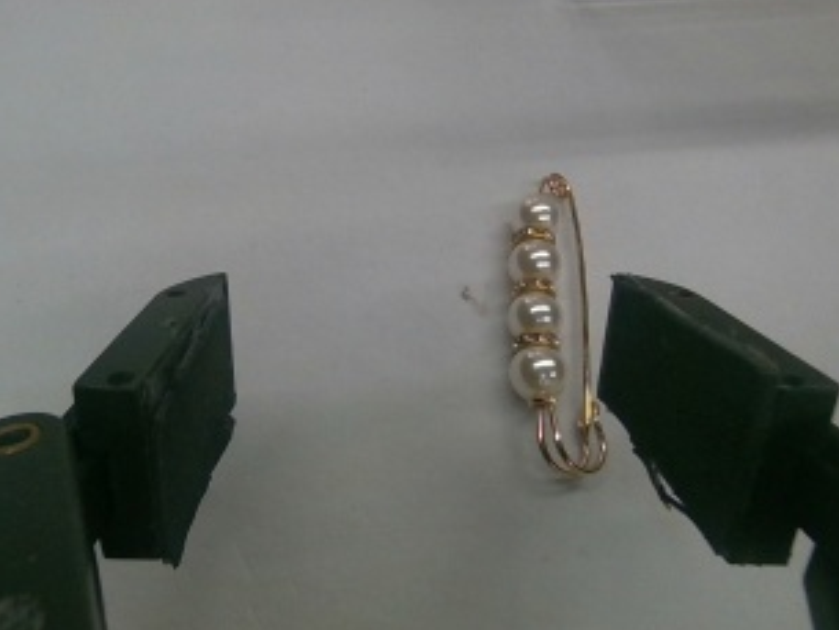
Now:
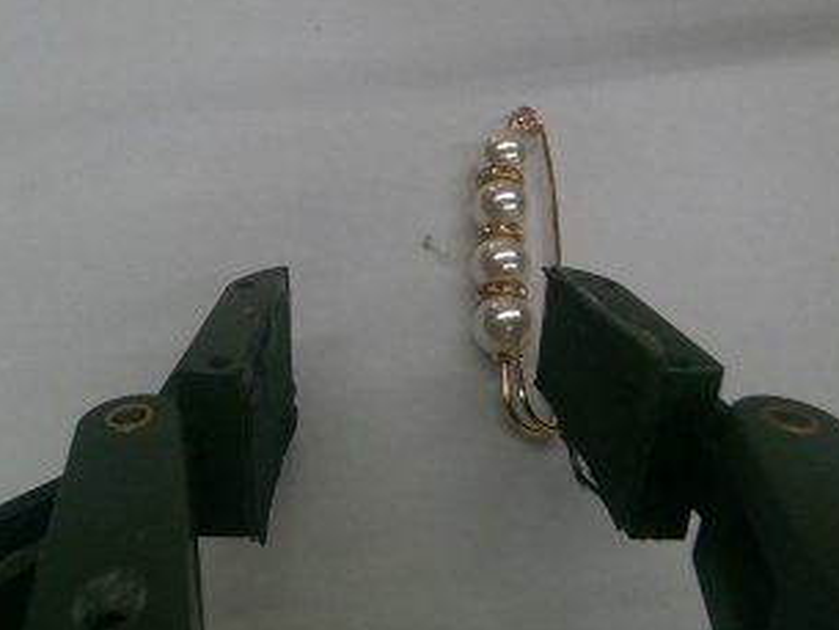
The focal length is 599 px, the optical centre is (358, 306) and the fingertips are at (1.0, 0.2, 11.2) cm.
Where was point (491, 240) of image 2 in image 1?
[526, 295]
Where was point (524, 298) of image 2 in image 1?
[557, 349]
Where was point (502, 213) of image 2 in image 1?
[536, 270]
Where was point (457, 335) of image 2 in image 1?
[494, 380]
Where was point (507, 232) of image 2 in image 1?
[541, 288]
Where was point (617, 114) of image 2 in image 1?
[638, 184]
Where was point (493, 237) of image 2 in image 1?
[529, 292]
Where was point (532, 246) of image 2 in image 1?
[563, 301]
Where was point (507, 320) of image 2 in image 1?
[542, 369]
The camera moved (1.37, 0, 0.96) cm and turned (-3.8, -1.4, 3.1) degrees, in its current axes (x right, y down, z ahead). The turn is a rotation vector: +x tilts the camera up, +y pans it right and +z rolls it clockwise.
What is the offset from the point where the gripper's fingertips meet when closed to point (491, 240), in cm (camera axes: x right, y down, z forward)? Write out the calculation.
In image 1: (526, 295)
Lens distortion: small
Without the rotation = (526, 295) rotated by (3.8, 1.4, -3.1) degrees = (541, 245)
Shift in x = 541 − 491 = 50 px
Pixels from centre = 541 − 358 = 183 px
Depth = (focal length × move right − pixels from centre × move ahead) / shift = (599 × 1.37 − 183 × 0.96) / 50 = (820.63 − 175.68) / 50 = 644.95 / 50 = 12.9 cm
Right of the camera = (x − centre x) × depth / focal length = (491 − 358) × 12.9 / 599 = 2.9 cm
Down from the camera = (y − centre y) × depth / focal length = (240 − 306) × 12.9 / 599 = -1.4 cm
Offset = (right, down, depth) − fingertips = (2.9, -1.4, 12.9) − (1.0, 0.2, 11.2) = (1.9, -1.6, 1.7) cm
Between the fingers? no
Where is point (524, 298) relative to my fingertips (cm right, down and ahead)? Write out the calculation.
In image 1: (557, 349)
Lens distortion: small
Without the rotation = (557, 349) rotated by (3.8, 1.4, -3.1) degrees = (574, 298)
Shift in x = 574 − 524 = 50 px
Pixels from centre = 574 − 358 = 216 px
Depth = (focal length × move right − pixels from centre × move ahead) / shift = (599 × 1.37 − 216 × 0.96) / 50 = (820.63 − 207.36) / 50 = 613.27 / 50 = 12.3 cm
Right of the camera = (x − centre x) × depth / focal length = (524 − 358) × 12.3 / 599 = 3.4 cm
Down from the camera = (y − centre y) × depth / focal length = (298 − 306) × 12.3 / 599 = -0.2 cm
Offset = (right, down, depth) − fingertips = (3.4, -0.2, 12.3) − (1.0, 0.2, 11.2) = (2.4, -0.4, 1.1) cm
Between the fingers? maybe
